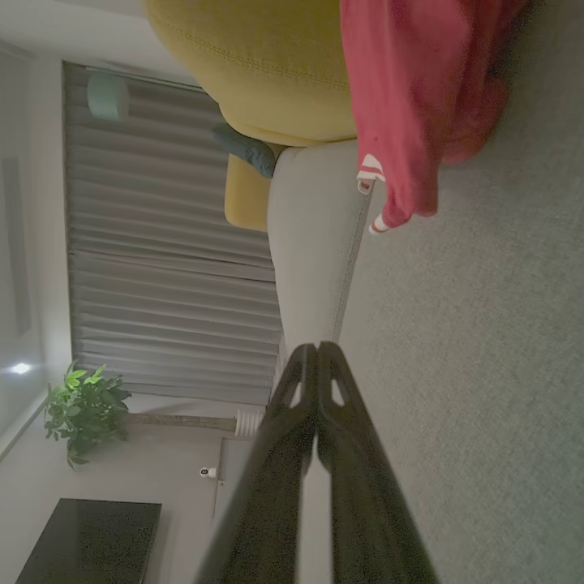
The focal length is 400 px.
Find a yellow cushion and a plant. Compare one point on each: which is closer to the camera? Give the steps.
Yellow cushion: pixel (246, 201), depth ~ 282.6 cm
Plant: pixel (88, 410), depth ~ 331.4 cm
Comparison: 282.6 < 331.4
Answer: yellow cushion
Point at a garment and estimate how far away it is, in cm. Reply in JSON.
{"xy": [419, 45], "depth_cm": 16.4}
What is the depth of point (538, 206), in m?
0.163
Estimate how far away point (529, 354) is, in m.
0.161
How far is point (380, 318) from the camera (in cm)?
30.7
